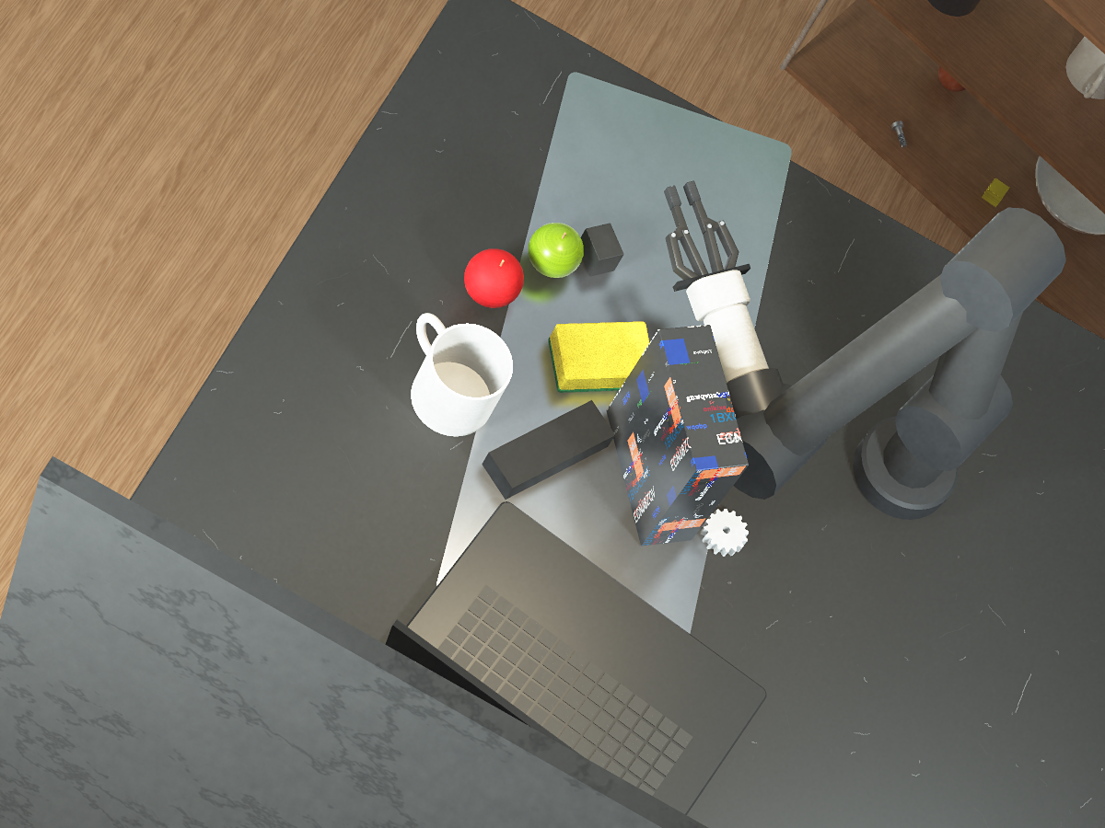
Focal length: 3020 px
### Report the depth value at the gear at column 723, row 539. (Unit: cm) Leave out the unit.
320

### From where this photo was taken, how far away is the mug at column 459, row 376? (Unit: cm) Leave out the unit.
321

### What is the depth value of the sponge at column 596, row 354? (Unit: cm) Leave out the unit.
323

### does the block at column 548, row 449 sit further than 600 centimeters away from the lens
No

### Tell me the distance from the viewpoint to the surface at column 603, row 571. (Unit: cm) Leave out the unit.
315

### what depth is the surface at column 516, row 450 at
(Unit: cm) Leave out the unit.
316

### is the camera less than 400 centimeters away from the surface at column 548, row 542
Yes

